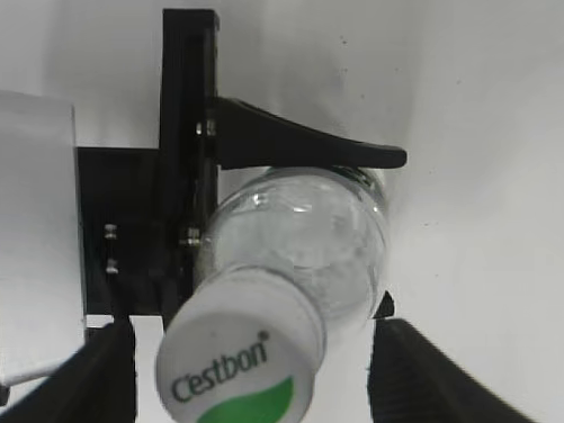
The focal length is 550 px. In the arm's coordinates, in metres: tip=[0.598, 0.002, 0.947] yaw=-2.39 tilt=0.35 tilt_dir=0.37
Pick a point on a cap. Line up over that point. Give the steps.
Cap: at (241, 365)
Where the gripper would land: (255, 361)
Offset right in the image ≈ 0.004 m
Offset up in the image ≈ 0.011 m
Image right, in the arm's axes = (cos(yaw), sin(yaw)) = (cos(-2.39), sin(-2.39)) = (-0.731, -0.683)
Image up, in the arm's axes = (-sin(yaw), cos(yaw)) = (0.683, -0.731)
Move = offset right · image right + offset up · image up = 0.004 · (-0.731, -0.683) + 0.011 · (0.683, -0.731) = (0.005, -0.011) m
New position = tip + move = (0.598, 0.002) + (0.005, -0.011) = (0.603, -0.009) m
Length of the move = √(0.005² + (-0.011)²) = 0.012 m
Lined up before moving (within 0.02 m)? 0.012 < 0.02, so yes
